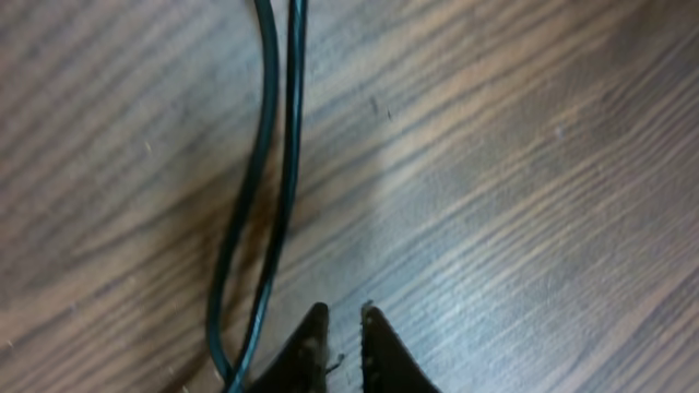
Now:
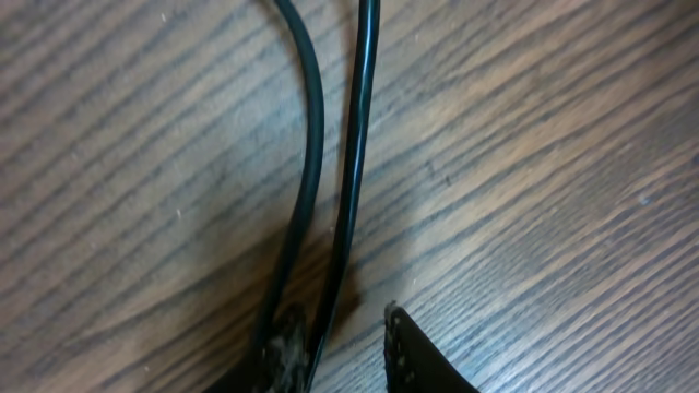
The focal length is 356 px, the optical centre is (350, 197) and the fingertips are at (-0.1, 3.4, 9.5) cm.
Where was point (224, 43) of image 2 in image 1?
out of view
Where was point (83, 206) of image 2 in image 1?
[58, 141]
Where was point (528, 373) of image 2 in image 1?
[454, 277]
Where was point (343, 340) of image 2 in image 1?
[299, 251]
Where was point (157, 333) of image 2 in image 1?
[139, 251]
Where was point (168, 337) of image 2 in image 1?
[149, 254]
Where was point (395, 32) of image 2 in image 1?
out of view
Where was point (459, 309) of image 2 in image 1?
[399, 227]
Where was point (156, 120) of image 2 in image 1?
[119, 60]
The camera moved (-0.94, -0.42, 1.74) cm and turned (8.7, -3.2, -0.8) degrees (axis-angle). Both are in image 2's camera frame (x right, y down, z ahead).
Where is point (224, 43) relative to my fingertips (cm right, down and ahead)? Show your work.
In image 1: out of view, so can't triangulate
Estimated depth ≈ 10.9 cm
Right of the camera = (x − centre x) × depth / focal length = (224 − 350) × 10.9 / 356 = -3.9 cm
Down from the camera = (y − centre y) × depth / focal length = (43 − 197) × 10.9 / 356 = -4.7 cm
Offset = (right, down, depth) − fingertips = (-3.9, -4.7, 10.9) − (-0.1, 3.4, 9.5) = (-3.8, -8.1, 1.4) cm
Is that point where the fingertips would close? no
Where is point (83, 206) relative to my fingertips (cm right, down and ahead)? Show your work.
In image 1: (58, 141)
Lens distortion: small, but there's too little parallax to triangulate reliably
Estimated depth ≈ 10.5 cm
Right of the camera = (x − centre x) × depth / focal length = (83 − 350) × 10.5 / 356 = -7.9 cm
Down from the camera = (y − centre y) × depth / focal length = (206 − 197) × 10.5 / 356 = 0.3 cm
Offset = (right, down, depth) − fingertips = (-7.9, 0.3, 10.5) − (-0.1, 3.4, 9.5) = (-7.8, -3.1, 1.0) cm
Is that point where the fingertips would close? no
